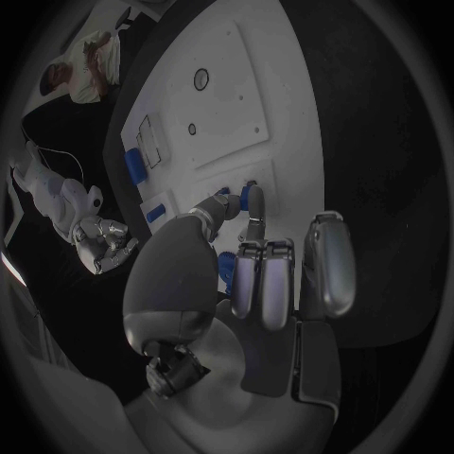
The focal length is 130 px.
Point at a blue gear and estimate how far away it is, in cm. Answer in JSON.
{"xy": [226, 260], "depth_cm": 21.1}
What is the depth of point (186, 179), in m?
0.193
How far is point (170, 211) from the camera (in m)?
0.229
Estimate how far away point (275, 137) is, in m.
0.113
